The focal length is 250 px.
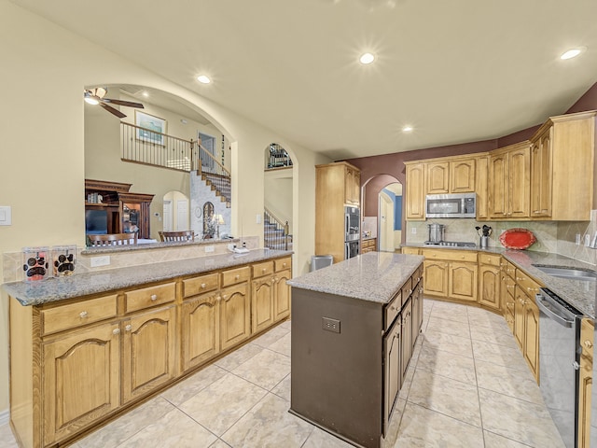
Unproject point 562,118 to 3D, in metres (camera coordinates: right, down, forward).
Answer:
(2.74, -1.10, 2.64)

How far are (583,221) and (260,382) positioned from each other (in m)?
3.64

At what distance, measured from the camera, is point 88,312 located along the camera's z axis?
1.52 m

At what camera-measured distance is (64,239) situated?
1.90 meters

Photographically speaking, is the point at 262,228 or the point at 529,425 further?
the point at 262,228

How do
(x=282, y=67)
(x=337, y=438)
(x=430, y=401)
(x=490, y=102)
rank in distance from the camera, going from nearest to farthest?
(x=337, y=438)
(x=430, y=401)
(x=282, y=67)
(x=490, y=102)

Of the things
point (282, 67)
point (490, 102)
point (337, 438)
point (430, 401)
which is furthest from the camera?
point (490, 102)

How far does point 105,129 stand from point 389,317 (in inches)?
309

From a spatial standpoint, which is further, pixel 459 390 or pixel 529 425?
pixel 459 390

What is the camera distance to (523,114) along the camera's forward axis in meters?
3.33

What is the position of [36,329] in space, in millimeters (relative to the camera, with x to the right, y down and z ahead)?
(-1386, 561, 1343)

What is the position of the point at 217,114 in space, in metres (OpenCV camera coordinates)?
(-0.99, -1.34, 3.10)

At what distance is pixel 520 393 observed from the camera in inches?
78.9

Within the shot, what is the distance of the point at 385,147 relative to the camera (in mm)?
4918

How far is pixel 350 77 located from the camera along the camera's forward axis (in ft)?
8.24

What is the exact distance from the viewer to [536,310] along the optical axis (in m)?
1.98

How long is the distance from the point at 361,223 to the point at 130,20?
493 cm

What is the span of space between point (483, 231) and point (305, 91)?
144 inches

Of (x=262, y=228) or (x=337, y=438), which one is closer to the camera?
(x=337, y=438)

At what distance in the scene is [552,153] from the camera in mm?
2715

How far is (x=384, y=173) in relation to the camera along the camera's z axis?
5.39 metres

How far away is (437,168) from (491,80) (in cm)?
203

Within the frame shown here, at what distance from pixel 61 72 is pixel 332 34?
2043 millimetres
